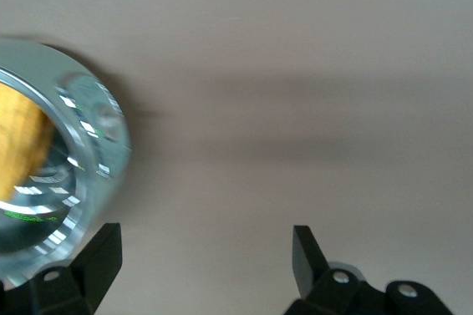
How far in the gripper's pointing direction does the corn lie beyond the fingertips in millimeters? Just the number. 174
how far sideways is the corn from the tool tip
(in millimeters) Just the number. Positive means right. -210
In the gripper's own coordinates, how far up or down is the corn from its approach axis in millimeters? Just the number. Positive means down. -20
